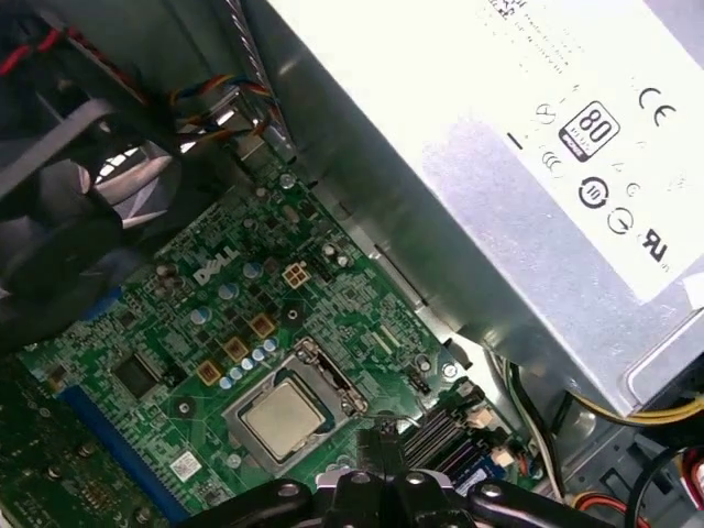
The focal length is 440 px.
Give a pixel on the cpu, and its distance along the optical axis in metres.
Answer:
[283,418], 0.224 metres

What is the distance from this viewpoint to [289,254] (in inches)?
9.08

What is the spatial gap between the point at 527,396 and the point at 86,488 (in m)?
0.217

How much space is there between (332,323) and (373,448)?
0.343ft

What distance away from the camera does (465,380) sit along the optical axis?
233 millimetres

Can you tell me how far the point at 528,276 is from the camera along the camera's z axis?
9.1cm

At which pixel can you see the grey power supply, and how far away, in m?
(517, 154), 0.091 m

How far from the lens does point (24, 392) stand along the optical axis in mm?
198

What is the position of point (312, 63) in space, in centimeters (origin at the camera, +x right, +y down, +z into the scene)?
(-0.9, -4.6, 9.6)

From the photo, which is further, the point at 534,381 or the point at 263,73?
the point at 534,381

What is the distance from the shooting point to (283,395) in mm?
224

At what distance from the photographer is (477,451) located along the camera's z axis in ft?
0.726

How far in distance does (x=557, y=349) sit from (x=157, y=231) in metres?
0.151

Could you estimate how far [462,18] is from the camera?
9.1 cm

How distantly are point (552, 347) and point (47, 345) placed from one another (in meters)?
0.243

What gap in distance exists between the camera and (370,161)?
0.380ft

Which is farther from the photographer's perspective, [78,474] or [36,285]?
[78,474]

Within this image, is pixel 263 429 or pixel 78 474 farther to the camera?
pixel 263 429

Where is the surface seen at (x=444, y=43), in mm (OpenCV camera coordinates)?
(19, -48, 91)
